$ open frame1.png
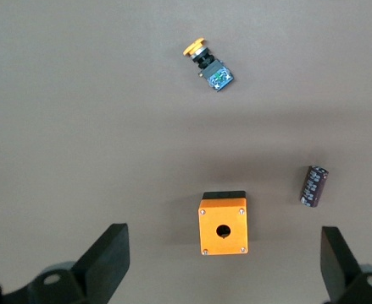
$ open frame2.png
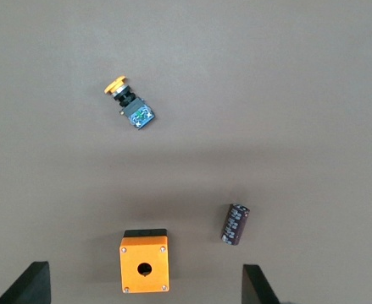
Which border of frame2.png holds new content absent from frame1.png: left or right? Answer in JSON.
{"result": "right"}
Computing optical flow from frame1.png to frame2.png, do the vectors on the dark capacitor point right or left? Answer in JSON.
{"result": "left"}
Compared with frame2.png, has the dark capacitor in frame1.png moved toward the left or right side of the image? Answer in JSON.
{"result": "right"}
